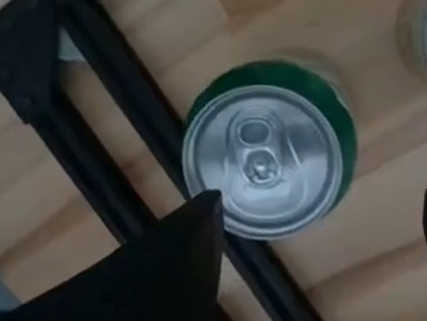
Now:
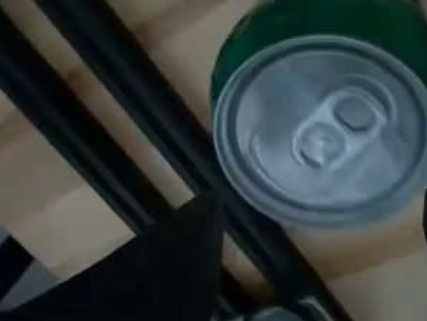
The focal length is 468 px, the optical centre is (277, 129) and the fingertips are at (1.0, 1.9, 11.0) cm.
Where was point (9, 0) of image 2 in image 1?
[86, 99]
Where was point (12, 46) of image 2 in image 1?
[84, 137]
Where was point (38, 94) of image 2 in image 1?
[100, 178]
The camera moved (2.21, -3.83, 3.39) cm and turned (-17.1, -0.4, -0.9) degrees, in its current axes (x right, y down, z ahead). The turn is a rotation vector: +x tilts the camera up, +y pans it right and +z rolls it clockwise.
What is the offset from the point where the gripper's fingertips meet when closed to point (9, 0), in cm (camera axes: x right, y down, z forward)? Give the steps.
In image 1: (86, 99)
Lens distortion: small
Corrected for the turn = (86, 99) rotated by (17.1, 0.4, 0.9) degrees = (79, -51)
Disparity in x = 79 - 9 = 70 px
Pixels from centre = 79 - 277 = -198 px
Depth = (focal length * move right - pixels from centre * move ahead) / disparity = (468 * 2.21 - (-198) * 3.39) / 70 = (1034.28 - (-671.22)) / 70 = 1705.5 / 70 = 24.4 cm
Right of the camera ~ -14.2 cm
Down from the camera ~ -6.8 cm
From the fingertips = (right, down, depth) - fingertips = (-14.2, -6.8, 24.4) - (1.0, 1.9, 11.0) = (-15.2, -8.7, 13.4) cm
Between the fingers? no
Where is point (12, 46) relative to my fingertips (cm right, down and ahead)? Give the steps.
In image 1: (84, 137)
Lens distortion: small
Corrected for the turn = (84, 137) rotated by (17.1, 0.4, 0.9) degrees = (81, -9)
Disparity in x = 81 - 12 = 69 px
Pixels from centre = 81 - 277 = -196 px
Depth = (focal length * move right - pixels from centre * move ahead) / disparity = (468 * 2.21 - (-196) * 3.39) / 69 = (1034.28 - (-664.44)) / 69 = 1698.72 / 69 = 24.6 cm
Right of the camera ~ -14.2 cm
Down from the camera ~ -4.4 cm
From the fingertips = (right, down, depth) - fingertips = (-14.2, -4.4, 24.6) - (1.0, 1.9, 11.0) = (-15.2, -6.3, 13.6) cm
Between the fingers? no
